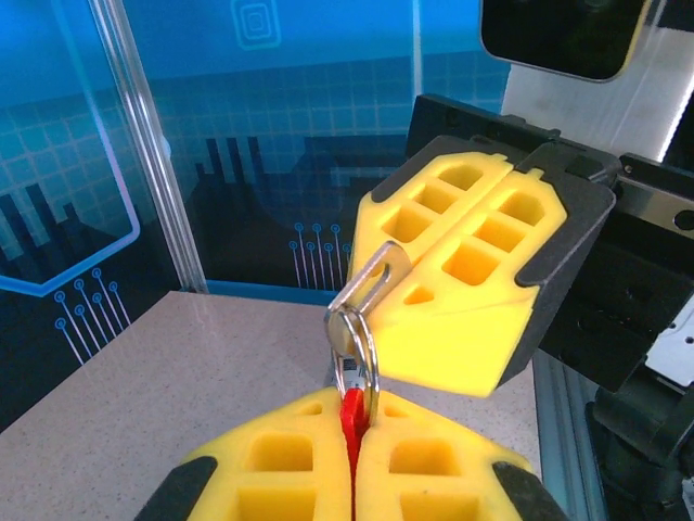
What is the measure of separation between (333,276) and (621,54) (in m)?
0.732

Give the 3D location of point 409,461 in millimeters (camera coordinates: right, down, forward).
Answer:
(11, 35, 72)

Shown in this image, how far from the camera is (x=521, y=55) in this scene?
11.9 centimetres

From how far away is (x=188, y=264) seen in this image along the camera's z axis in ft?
2.944

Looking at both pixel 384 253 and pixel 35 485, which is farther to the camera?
pixel 35 485

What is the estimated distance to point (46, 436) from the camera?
1.871 ft

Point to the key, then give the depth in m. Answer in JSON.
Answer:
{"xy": [369, 280], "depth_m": 0.092}

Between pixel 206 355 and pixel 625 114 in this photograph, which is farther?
pixel 206 355

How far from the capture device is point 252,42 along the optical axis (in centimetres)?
65.4

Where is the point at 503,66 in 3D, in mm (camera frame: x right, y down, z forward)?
(212, -260, 566)

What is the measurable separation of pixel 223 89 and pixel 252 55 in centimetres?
7.9

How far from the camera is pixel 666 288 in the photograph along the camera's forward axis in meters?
0.117

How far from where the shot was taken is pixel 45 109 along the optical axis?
0.618 metres

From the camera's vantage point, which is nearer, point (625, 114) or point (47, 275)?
point (625, 114)

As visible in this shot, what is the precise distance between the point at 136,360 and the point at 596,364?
2.355 ft

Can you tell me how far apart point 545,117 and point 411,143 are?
0.150 ft

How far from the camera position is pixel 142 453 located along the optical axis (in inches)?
20.92

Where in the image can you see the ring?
[359, 344]

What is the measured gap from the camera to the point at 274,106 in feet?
2.276
